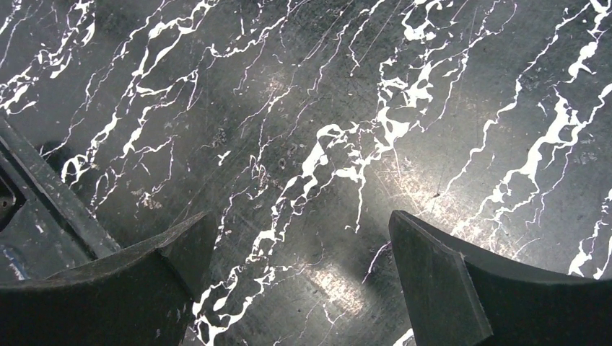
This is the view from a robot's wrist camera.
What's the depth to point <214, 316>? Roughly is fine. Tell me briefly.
Roughly 265 mm.
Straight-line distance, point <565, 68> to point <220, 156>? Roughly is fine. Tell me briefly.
About 281 mm, straight-line.
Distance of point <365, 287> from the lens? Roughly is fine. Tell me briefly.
240 mm, roughly.
